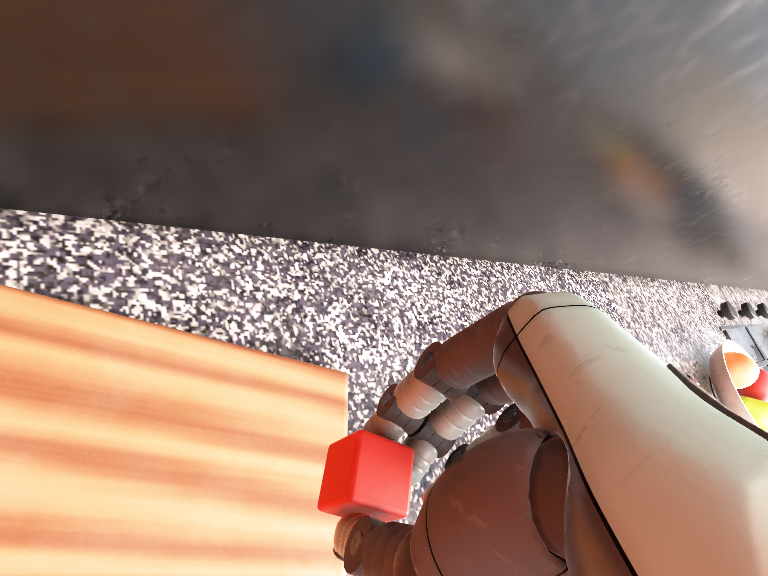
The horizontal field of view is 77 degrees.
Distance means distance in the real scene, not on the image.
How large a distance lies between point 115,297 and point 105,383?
82 mm

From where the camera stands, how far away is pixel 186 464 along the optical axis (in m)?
0.35

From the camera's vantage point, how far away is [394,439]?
7.36 inches

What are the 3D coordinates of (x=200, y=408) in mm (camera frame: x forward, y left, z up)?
(375, 142, -93)

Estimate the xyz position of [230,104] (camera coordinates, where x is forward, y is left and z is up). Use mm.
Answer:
(345, 109, 131)

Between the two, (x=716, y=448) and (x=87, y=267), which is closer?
(x=716, y=448)

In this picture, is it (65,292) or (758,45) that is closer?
(65,292)

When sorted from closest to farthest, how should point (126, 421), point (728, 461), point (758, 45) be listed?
point (728, 461) → point (126, 421) → point (758, 45)

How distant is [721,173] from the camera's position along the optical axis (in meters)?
0.71

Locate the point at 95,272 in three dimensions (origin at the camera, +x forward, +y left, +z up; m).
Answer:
(0.395, 0.235, 0.013)

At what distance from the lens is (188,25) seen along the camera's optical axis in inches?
11.19

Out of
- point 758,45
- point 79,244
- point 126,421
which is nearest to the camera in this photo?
point 126,421

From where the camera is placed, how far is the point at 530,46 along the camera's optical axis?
1.233 ft

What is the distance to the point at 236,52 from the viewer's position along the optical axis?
309 mm

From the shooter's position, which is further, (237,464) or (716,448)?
(237,464)

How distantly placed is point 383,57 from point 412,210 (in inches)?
8.90

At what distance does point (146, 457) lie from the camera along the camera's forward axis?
1.108 ft

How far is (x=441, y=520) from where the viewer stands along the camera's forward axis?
0.10 m

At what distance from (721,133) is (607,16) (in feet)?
1.10

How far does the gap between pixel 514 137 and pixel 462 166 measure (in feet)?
0.19

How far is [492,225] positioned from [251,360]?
0.38 meters

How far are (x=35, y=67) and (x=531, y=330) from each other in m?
0.32

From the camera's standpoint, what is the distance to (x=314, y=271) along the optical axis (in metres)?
0.54
